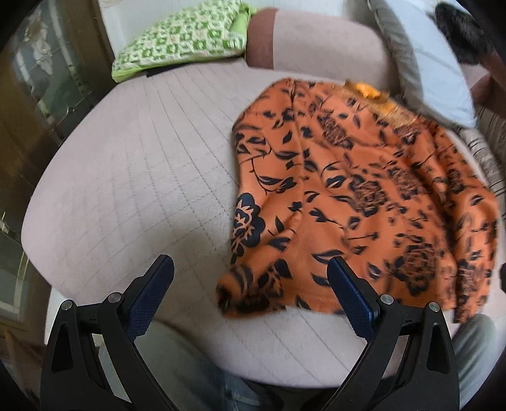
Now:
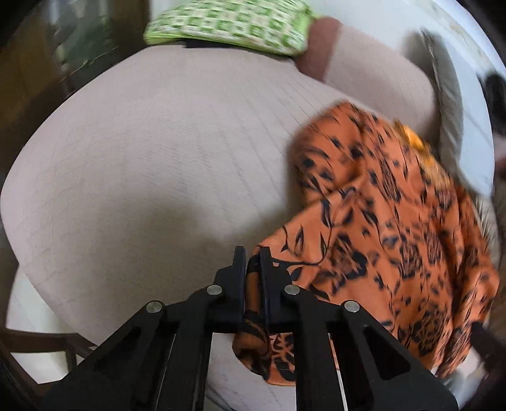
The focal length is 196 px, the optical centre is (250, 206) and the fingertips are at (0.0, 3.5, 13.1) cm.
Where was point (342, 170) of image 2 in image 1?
[275, 134]
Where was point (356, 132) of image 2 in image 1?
[287, 101]
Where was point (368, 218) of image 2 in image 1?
[308, 166]
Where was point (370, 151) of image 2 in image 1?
[299, 112]
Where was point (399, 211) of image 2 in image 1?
[351, 156]
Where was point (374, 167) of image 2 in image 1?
[306, 123]
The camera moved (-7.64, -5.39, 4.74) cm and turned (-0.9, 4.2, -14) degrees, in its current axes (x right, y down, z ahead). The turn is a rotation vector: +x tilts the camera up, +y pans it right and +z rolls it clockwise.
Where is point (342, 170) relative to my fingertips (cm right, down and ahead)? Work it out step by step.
Match in image 1: (275, 134)
Lens distortion: too large to triangulate
Depth by eye ≈ 21.2 cm
Right of the camera ≈ 11.1 cm
Down from the camera ≈ -4.3 cm
Offset = (right, down, depth) - fingertips = (11.1, -4.3, 21.2) - (0.0, 3.5, 13.1) = (11.1, -7.8, 8.1) cm
Is that point where the fingertips would close? no
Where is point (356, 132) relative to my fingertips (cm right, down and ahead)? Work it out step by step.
Match in image 1: (287, 101)
Lens distortion: too large to triangulate
Depth by eye ≈ 25.4 cm
Right of the camera ≈ 16.5 cm
Down from the camera ≈ -11.4 cm
Offset = (right, down, depth) - fingertips = (16.5, -11.4, 25.4) - (0.0, 3.5, 13.1) = (16.5, -14.9, 12.3) cm
Is that point where the fingertips would close? no
